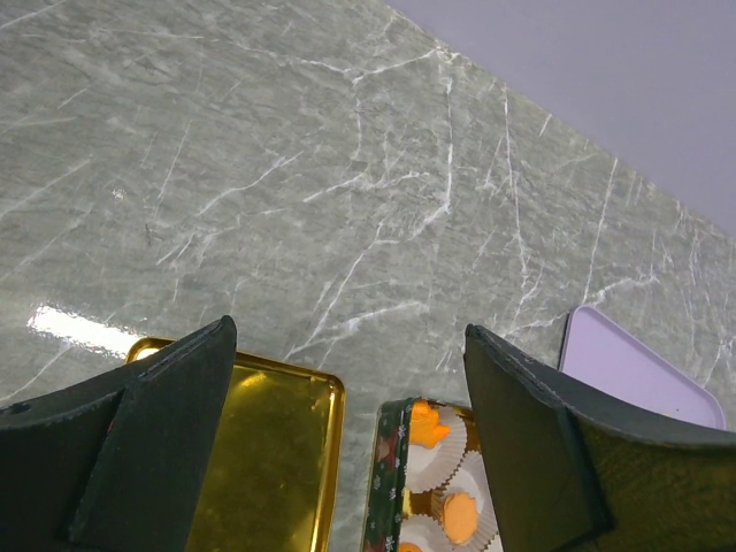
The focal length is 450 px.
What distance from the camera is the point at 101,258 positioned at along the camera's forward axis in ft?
1.141

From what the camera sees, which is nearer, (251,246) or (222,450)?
(222,450)

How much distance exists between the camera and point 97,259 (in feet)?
1.135

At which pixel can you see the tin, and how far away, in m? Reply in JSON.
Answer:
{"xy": [392, 483], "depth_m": 0.356}

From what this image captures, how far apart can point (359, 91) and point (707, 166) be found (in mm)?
598

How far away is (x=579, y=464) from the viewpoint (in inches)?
2.76

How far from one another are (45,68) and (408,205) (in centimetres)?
35.5

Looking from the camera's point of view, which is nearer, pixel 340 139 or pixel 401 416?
pixel 401 416

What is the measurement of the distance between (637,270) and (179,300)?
0.636 m

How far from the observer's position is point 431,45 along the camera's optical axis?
24.05 inches

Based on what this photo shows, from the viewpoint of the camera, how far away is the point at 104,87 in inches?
15.32

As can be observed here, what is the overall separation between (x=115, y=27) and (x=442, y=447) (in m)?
0.489

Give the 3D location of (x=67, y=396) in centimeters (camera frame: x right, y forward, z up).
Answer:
(-5.7, 8.5, -2.2)

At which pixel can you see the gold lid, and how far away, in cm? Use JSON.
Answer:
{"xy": [276, 460], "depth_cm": 35.9}

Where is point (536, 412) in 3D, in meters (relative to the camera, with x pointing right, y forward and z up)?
(0.033, 0.087, -0.026)

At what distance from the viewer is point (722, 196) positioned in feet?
2.532

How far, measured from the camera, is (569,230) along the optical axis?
62.3 cm

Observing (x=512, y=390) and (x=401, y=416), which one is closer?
(x=512, y=390)

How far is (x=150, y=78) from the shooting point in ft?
1.349
